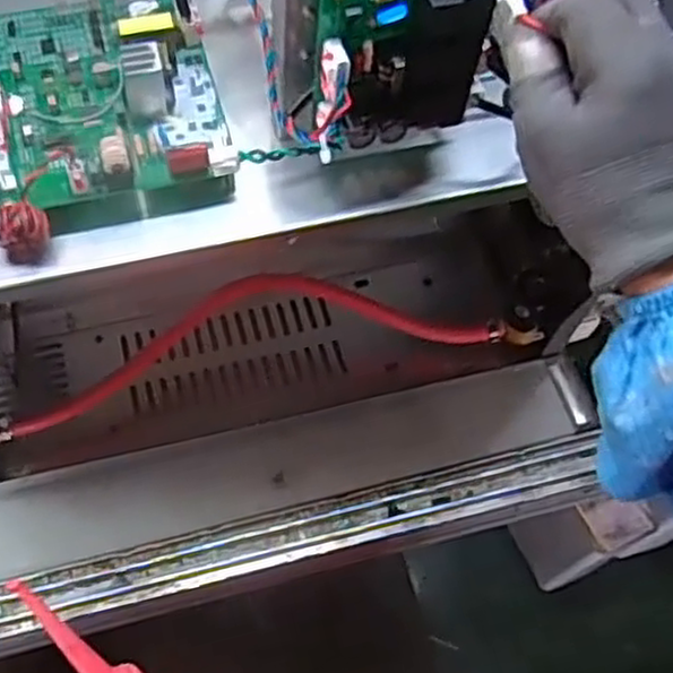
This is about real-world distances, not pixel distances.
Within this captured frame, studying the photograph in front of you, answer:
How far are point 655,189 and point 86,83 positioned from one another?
30.6 cm

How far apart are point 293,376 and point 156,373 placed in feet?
0.40

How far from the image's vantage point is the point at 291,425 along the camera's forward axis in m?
0.75

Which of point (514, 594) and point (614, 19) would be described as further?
point (514, 594)

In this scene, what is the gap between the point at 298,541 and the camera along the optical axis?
2.179 feet

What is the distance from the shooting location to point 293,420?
750 mm

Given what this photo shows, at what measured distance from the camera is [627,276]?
376 millimetres

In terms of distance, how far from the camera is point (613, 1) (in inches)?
14.66

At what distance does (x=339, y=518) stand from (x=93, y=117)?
376mm

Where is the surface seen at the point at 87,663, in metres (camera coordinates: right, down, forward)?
(-0.119, 0.155, 0.377)

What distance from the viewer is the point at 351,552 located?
664 mm

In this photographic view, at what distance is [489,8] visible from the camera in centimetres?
39.9

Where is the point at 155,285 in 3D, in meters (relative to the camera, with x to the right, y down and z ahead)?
(-0.167, -0.045, 0.743)

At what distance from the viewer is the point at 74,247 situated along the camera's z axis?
0.45 metres

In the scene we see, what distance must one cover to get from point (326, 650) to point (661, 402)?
3.049 feet

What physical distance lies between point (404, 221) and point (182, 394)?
0.25 meters

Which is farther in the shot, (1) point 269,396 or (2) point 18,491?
(1) point 269,396

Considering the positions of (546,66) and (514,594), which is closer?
(546,66)

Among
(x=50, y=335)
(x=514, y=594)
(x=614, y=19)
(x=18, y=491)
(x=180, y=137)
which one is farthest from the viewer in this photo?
(x=514, y=594)

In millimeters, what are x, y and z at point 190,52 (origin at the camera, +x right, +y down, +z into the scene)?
(-87, -165, 484)

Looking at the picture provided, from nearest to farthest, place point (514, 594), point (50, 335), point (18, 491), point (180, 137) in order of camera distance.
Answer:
point (180, 137)
point (18, 491)
point (50, 335)
point (514, 594)

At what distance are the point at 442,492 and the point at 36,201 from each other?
426 millimetres

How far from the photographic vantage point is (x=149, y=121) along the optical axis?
1.499 ft
